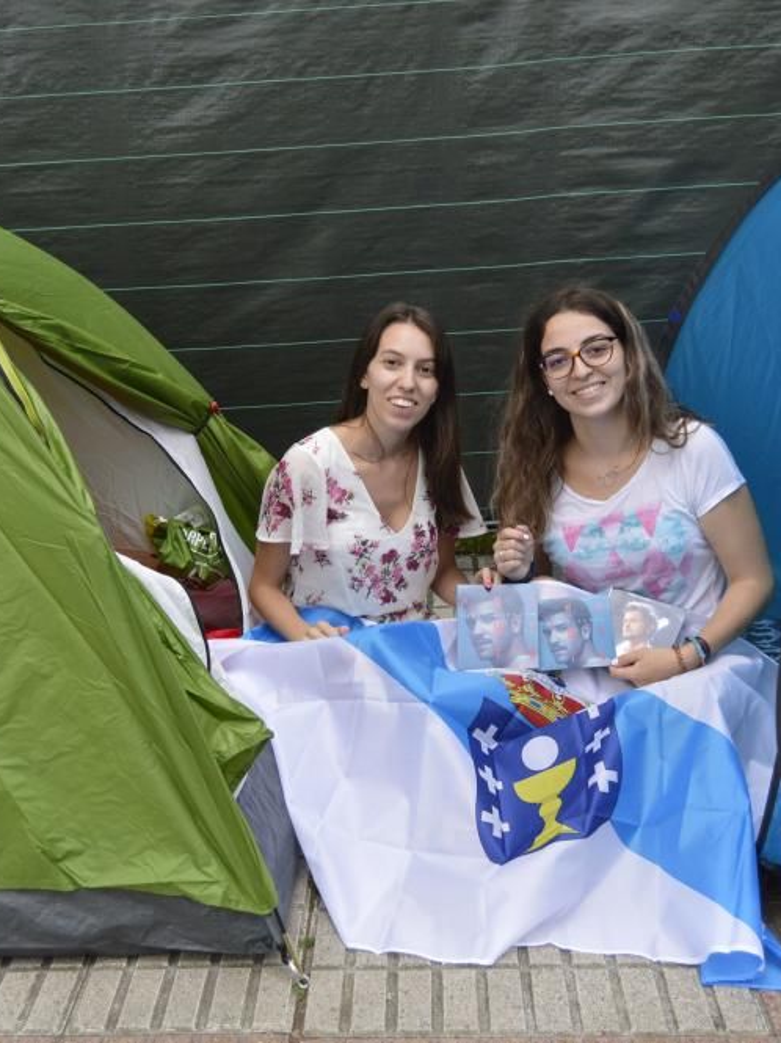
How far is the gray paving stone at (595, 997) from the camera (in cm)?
261.5
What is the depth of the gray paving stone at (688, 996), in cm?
260.0
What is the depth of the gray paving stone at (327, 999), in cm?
265.0
